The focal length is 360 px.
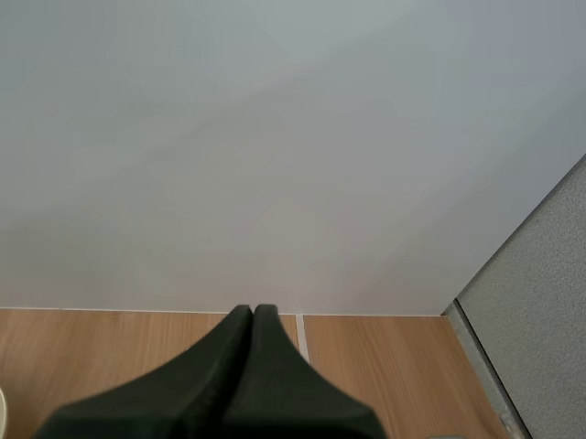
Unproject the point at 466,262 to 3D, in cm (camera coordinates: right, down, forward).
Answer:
(25.0, 5.7, 51.5)

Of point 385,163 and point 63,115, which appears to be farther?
point 385,163

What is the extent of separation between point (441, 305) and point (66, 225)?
0.566 meters

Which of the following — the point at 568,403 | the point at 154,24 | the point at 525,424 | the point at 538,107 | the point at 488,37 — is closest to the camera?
the point at 154,24

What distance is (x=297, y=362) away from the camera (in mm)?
77

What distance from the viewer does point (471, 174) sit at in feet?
1.281

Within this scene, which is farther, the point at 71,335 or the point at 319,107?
the point at 71,335

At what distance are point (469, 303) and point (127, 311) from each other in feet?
1.757

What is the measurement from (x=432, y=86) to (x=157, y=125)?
0.807 ft

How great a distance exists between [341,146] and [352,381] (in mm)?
341

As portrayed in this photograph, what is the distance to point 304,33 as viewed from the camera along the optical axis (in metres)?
0.270

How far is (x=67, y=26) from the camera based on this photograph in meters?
0.253

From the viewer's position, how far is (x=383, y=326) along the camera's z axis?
0.586 metres

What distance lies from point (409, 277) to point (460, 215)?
0.133m

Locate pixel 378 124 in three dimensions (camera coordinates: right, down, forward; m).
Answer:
(0.079, -0.093, 0.335)

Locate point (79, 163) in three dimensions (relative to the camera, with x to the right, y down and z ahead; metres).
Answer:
(-0.207, -0.057, 0.336)

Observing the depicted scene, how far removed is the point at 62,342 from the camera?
0.472 meters

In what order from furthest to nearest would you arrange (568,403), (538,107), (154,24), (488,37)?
(568,403) → (538,107) → (488,37) → (154,24)

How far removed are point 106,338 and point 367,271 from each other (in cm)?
37.6

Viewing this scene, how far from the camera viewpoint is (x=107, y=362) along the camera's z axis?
0.463 m

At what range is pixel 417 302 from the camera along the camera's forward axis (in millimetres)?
584

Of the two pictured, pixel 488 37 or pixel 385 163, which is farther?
pixel 385 163

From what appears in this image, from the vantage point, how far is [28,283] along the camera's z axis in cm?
45.9
